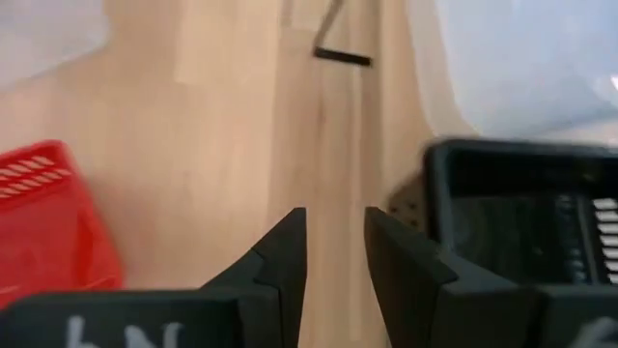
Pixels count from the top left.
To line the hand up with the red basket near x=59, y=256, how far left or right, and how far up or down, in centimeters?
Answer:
Left 20.3 centimeters, down 8.8 centimeters.
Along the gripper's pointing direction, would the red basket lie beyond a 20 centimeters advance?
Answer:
No.
